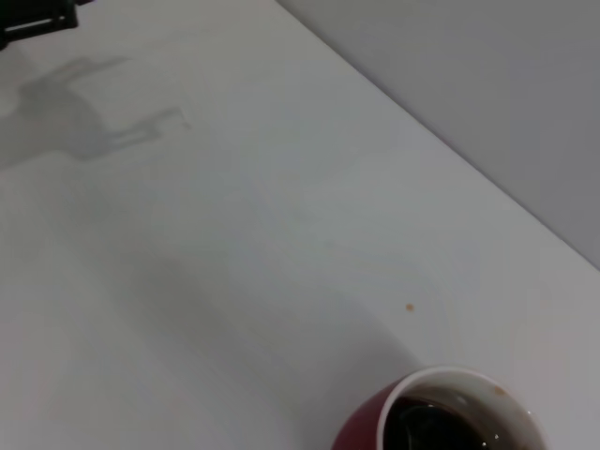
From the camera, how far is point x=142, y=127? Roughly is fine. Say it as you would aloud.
Four hundred twenty-eight millimetres.
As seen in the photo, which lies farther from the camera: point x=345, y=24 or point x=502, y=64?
Point x=345, y=24.
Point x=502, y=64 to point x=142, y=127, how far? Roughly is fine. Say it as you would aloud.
Two hundred sixty-three millimetres.
